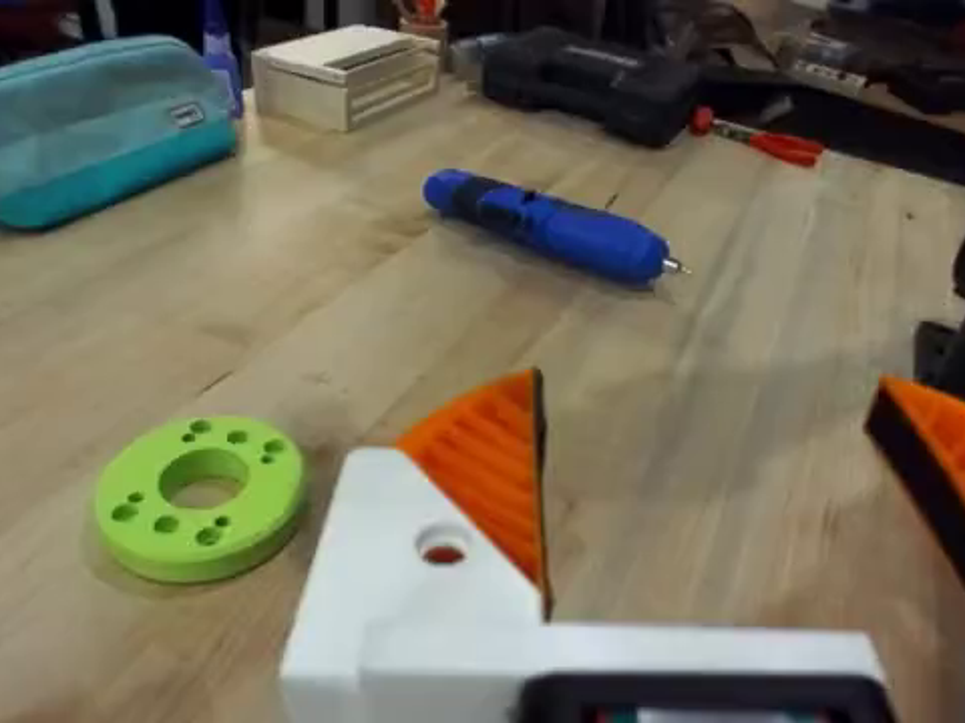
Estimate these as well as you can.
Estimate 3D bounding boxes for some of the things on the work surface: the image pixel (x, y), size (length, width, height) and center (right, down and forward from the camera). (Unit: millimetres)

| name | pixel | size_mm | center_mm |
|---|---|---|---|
| green round disc | [155, 539] | [85, 84, 21] | [-127, 64, 347] |

